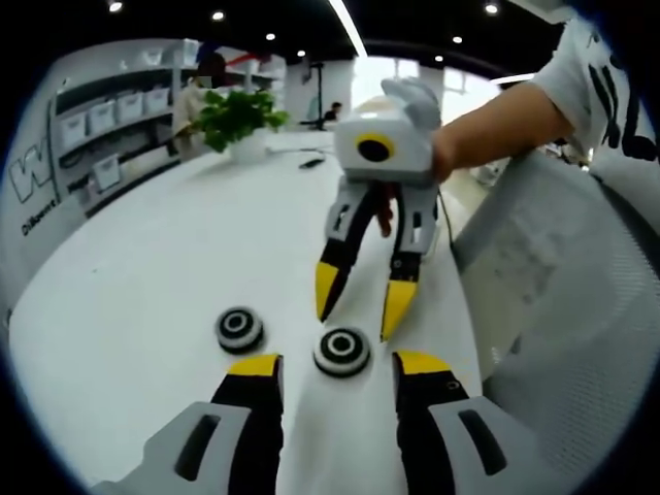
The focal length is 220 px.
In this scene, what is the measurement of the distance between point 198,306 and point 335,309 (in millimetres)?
145

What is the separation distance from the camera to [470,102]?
334.3cm

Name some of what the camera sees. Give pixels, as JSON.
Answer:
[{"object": "wall panel", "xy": [29, 177]}]

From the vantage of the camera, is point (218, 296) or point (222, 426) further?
point (218, 296)

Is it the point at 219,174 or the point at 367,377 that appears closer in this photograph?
the point at 367,377

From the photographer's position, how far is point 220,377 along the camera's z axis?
0.138 m

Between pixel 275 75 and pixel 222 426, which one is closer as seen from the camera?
pixel 222 426

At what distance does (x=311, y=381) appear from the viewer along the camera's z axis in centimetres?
14.5

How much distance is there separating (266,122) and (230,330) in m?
0.747

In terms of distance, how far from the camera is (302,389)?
0.457 ft

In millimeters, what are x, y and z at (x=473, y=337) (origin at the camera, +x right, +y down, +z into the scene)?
(132, 80, 169)

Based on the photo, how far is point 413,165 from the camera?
5.71 inches

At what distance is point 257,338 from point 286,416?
0.222 feet

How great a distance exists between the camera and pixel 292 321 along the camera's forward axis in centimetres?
19.1

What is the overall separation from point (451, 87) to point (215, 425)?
18.539 ft

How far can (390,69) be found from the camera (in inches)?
137.61

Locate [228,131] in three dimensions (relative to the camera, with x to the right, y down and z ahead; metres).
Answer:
(-0.365, -0.417, 0.598)

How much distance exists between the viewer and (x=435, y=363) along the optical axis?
8.6cm
